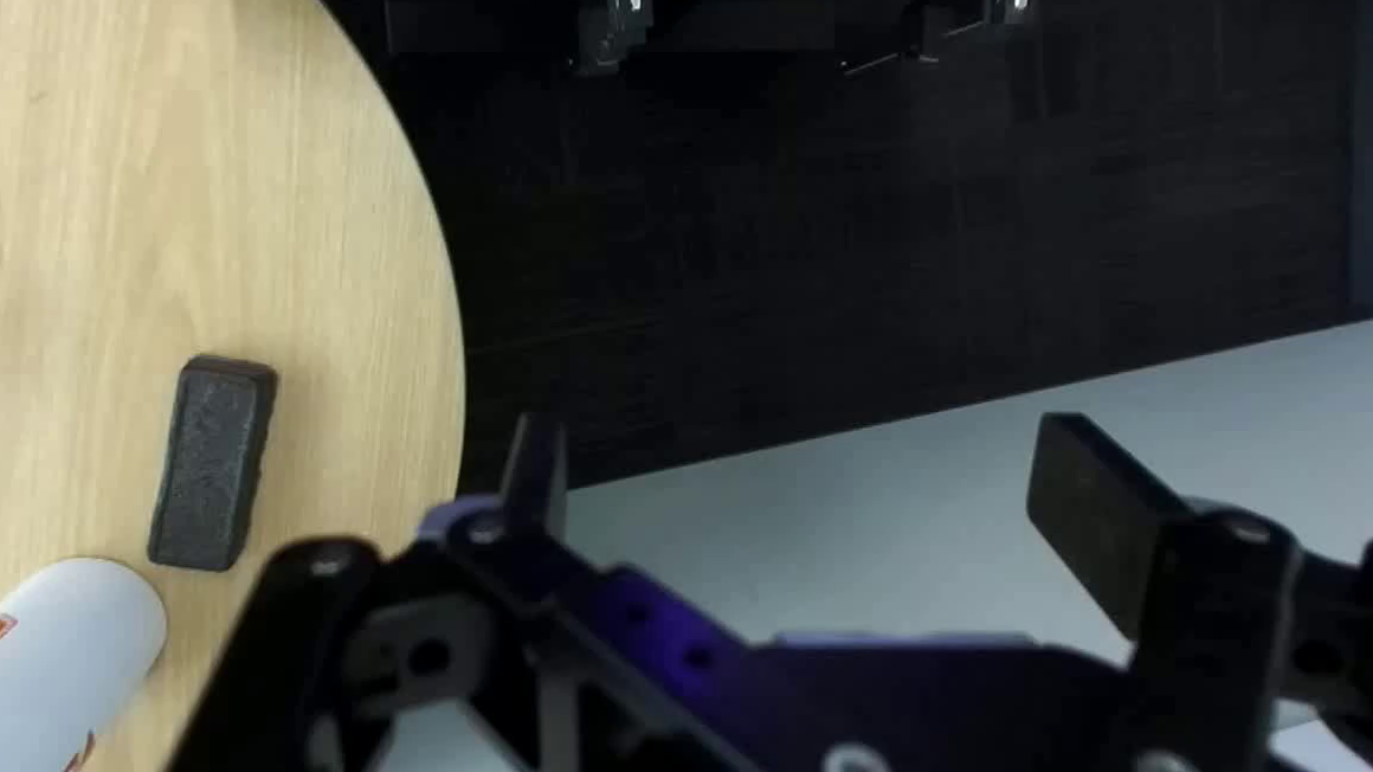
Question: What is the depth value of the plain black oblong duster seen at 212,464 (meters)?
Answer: It's roughly 0.516 meters from the lens.

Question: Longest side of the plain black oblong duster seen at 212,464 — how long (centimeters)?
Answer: Maybe 13.0 centimeters.

